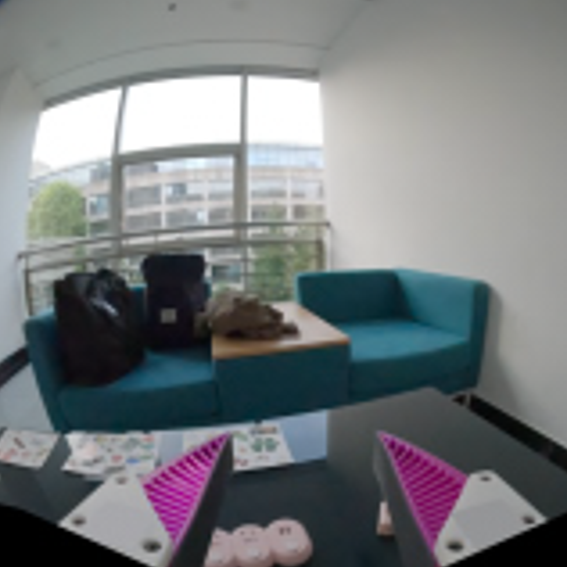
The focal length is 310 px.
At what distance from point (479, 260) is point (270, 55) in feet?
9.650

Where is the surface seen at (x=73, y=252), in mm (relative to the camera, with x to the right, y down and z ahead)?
(-2144, -367, 2668)

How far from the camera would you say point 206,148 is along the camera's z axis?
292.4 cm

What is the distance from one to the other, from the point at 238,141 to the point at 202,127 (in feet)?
1.381

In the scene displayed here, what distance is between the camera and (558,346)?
774 millimetres

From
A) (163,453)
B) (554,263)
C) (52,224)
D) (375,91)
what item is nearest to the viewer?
(163,453)

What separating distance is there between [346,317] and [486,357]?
2.526 feet

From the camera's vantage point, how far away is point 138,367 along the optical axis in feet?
3.484

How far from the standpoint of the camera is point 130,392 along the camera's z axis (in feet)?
2.839

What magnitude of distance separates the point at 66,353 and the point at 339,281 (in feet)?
4.405

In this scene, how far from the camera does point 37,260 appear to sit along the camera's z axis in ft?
8.367

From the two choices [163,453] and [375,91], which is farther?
[375,91]

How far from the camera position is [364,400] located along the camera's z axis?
1.041 metres

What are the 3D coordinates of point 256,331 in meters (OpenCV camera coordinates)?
(-0.092, 0.162, 1.054)

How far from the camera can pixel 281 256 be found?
307.9 centimetres

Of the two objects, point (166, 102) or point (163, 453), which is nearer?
point (163, 453)

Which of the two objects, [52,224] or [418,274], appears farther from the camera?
[52,224]

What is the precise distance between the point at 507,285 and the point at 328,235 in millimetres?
2099

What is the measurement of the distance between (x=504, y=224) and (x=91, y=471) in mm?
1542

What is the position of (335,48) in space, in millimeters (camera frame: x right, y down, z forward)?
(472, -2381, 2428)

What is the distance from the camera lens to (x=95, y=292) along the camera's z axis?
0.990 meters

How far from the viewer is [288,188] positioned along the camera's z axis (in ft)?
10.121

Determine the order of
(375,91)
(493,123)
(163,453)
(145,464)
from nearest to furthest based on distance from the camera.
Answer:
(145,464) < (163,453) < (493,123) < (375,91)
